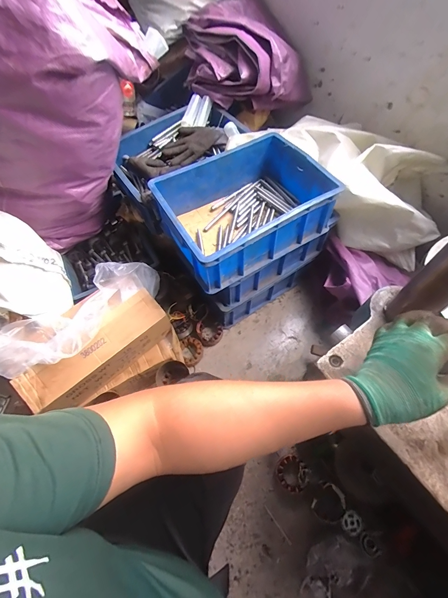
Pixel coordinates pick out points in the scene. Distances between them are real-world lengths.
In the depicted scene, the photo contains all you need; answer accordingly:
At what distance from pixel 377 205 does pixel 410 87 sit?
383mm

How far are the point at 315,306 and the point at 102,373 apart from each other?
0.713 m

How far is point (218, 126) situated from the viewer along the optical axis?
0.913 metres

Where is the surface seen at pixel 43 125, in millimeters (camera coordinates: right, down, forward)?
(-361, -346, 588)

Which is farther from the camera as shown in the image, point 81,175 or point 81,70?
point 81,175

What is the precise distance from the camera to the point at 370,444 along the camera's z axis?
0.678m

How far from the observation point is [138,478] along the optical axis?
320 millimetres

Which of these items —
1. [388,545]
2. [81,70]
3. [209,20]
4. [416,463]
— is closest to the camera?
[416,463]

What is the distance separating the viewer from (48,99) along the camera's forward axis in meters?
0.533

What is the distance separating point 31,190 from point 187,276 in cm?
45.6

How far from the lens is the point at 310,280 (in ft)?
3.385

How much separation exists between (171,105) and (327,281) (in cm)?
88.1

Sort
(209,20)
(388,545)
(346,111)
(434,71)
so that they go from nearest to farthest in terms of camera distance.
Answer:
(388,545)
(434,71)
(209,20)
(346,111)

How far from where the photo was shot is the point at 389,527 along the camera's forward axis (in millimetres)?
689

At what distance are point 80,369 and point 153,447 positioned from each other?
1.520 feet

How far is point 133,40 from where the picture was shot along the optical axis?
686 millimetres

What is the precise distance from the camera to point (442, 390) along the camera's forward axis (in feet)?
1.093

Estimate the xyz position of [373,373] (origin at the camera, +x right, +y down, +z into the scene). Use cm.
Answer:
(18.3, 9.1, 35.9)

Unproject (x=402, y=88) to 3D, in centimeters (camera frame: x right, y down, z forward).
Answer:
(51.8, -60.9, 85.1)

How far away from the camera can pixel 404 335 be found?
0.371 meters

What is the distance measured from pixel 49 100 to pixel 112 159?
0.229 meters

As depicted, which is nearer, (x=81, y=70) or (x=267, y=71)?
(x=81, y=70)

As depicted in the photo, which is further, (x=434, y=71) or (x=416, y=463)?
(x=434, y=71)
